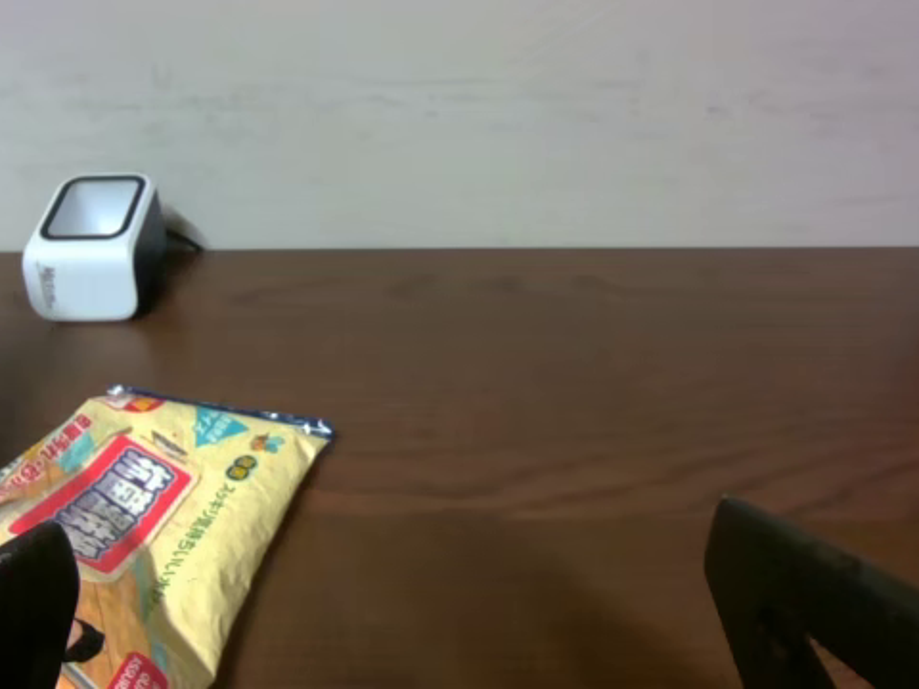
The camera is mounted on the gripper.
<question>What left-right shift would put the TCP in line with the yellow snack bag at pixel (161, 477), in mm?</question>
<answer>101 millimeters to the left</answer>
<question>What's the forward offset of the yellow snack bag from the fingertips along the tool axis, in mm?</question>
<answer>166 millimeters</answer>
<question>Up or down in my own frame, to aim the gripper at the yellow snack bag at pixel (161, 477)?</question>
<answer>down</answer>
